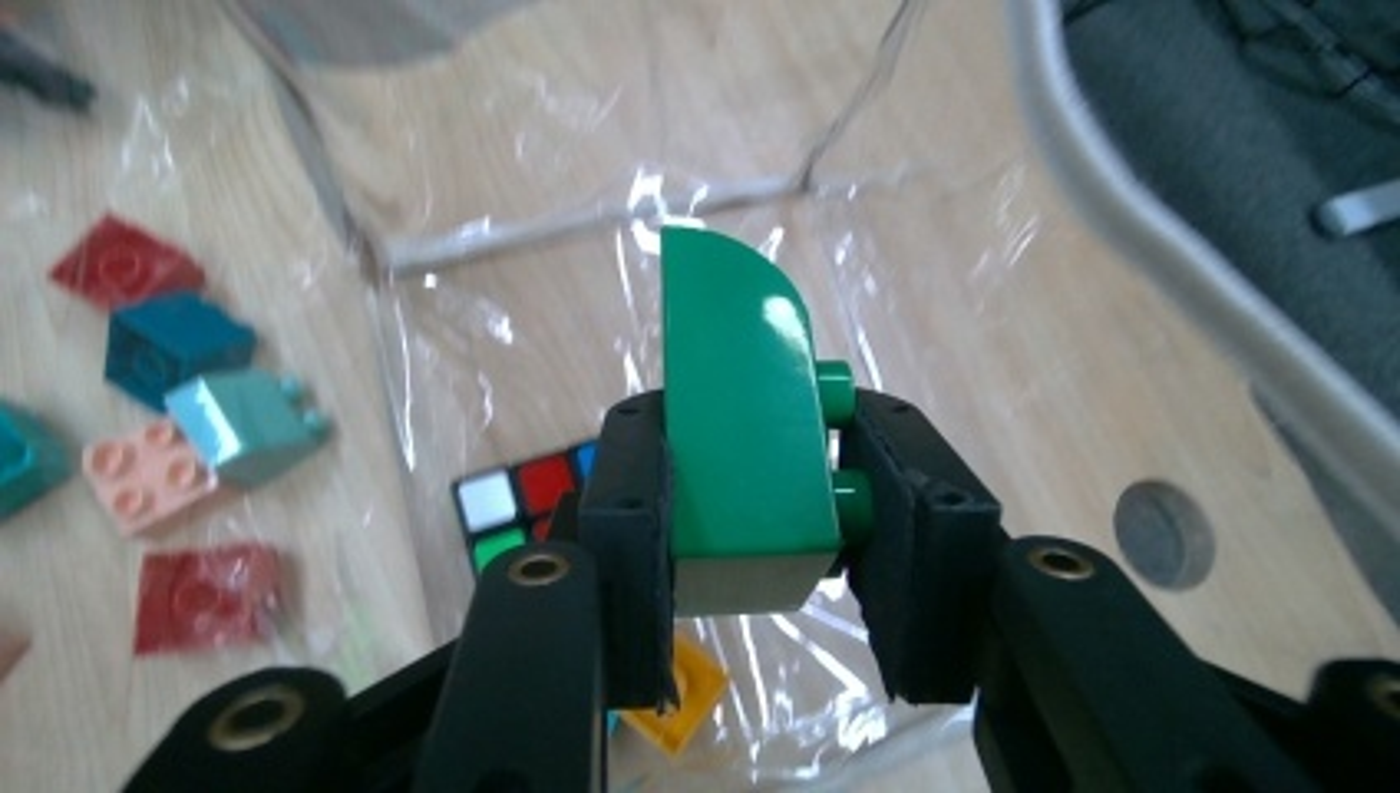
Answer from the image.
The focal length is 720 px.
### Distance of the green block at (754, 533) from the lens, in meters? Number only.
0.08

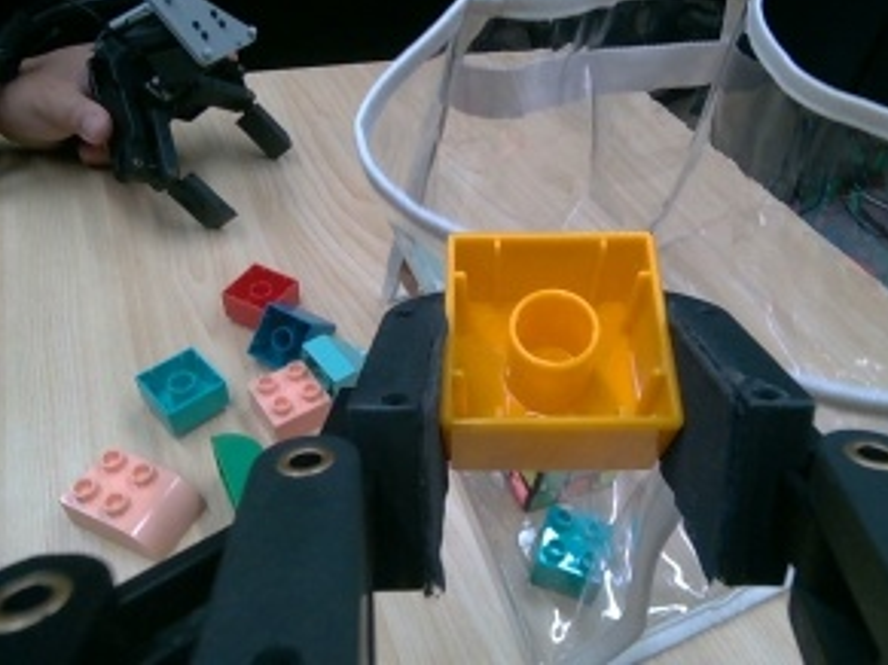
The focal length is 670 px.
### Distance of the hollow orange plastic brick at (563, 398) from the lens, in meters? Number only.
0.10

